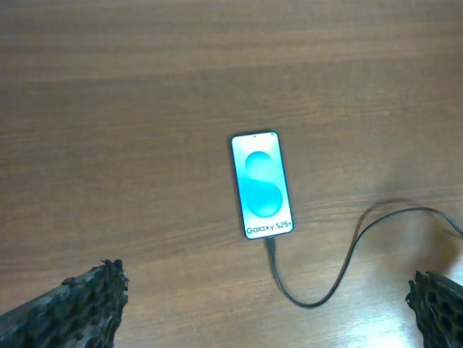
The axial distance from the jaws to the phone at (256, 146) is 15.2 inches.
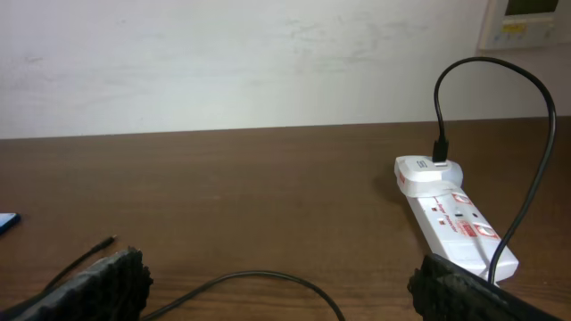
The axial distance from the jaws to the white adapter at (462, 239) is 6.3 inches.
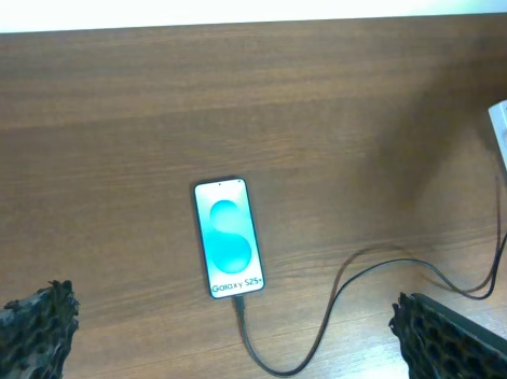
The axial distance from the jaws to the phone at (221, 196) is 14.5 inches.
